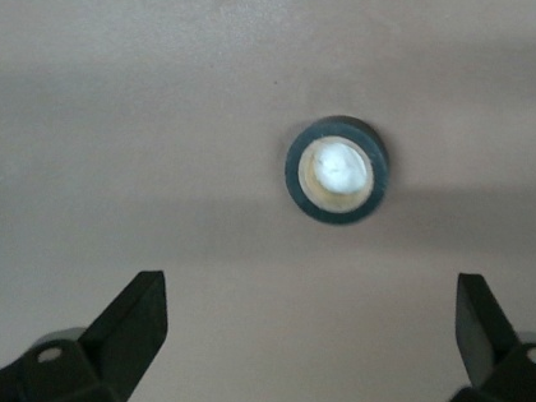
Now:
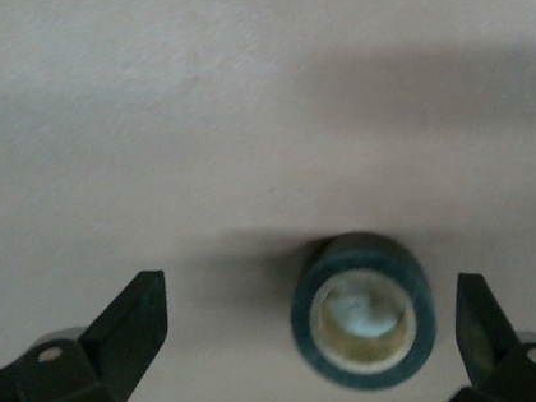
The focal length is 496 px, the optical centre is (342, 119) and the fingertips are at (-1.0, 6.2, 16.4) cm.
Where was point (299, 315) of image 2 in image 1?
[290, 169]
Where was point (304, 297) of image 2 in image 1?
[294, 156]
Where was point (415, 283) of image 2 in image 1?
[374, 149]
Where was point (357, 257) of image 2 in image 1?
[333, 127]
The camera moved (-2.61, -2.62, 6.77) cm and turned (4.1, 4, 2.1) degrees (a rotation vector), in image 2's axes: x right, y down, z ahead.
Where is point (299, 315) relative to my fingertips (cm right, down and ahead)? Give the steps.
Match in image 1: (290, 169)
Lens distortion: small
Without the rotation = (290, 169) rotated by (-4.1, -4, -2.1) degrees = (257, 208)
Parallax in y = 208 - 315 = -107 px
Pixels from centre = 208 - 119 = 89 px
Depth = (focal length * move down - pixels from centre * move ahead) / parallax = (496 * (-2.62) - 89 * 6.77) / (-107) = (-1299.52 - 602.53) / (-107) = -1902.05 / (-107) = 17.8 cm
Right of the camera = (x - centre x) * depth / focal length = (299 - 342) * 17.8 / 496 = -1.5 cm
Down from the camera = (y - centre y) * depth / focal length = (315 - 119) * 17.8 / 496 = 7.0 cm
From the fingertips = (right, down, depth) - fingertips = (-1.5, 7.0, 17.8) - (-1.0, 6.2, 16.4) = (-0.5, 0.8, 1.4) cm
Would closing now pinch that exact spot? maybe
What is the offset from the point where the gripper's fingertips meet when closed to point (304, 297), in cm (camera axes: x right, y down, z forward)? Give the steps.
Match in image 1: (294, 156)
Lens distortion: small
Without the rotation = (294, 156) rotated by (-4.1, -4, -2.1) degrees = (260, 195)
Parallax in y = 195 - 297 = -102 px
Pixels from centre = 195 - 119 = 76 px
Depth = (focal length * move down - pixels from centre * move ahead) / parallax = (496 * (-2.62) - 76 * 6.77) / (-102) = (-1299.52 - 514.52) / (-102) = -1814.04 / (-102) = 17.8 cm
Right of the camera = (x - centre x) * depth / focal length = (304 - 342) * 17.8 / 496 = -1.4 cm
Down from the camera = (y - centre y) * depth / focal length = (297 - 119) * 17.8 / 496 = 6.4 cm
From the fingertips = (right, down, depth) - fingertips = (-1.4, 6.4, 17.8) - (-1.0, 6.2, 16.4) = (-0.4, 0.2, 1.4) cm
Would closing now pinch that exact spot? maybe
